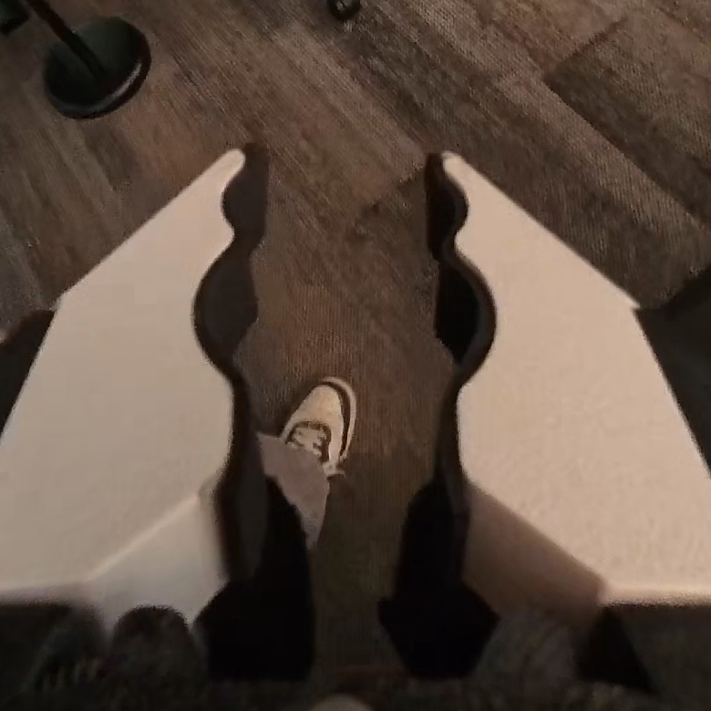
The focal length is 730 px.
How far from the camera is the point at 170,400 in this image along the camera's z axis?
8.3 cm

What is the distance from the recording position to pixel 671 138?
1.185 m

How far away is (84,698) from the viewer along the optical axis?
0.057 metres

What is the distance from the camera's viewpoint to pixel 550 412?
8.1cm

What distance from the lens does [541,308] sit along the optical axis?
9.4 centimetres

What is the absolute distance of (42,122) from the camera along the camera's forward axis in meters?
1.514

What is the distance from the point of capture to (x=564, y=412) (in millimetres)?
81

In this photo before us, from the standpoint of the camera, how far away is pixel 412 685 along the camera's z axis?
0.189ft

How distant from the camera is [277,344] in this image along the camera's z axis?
1265 mm
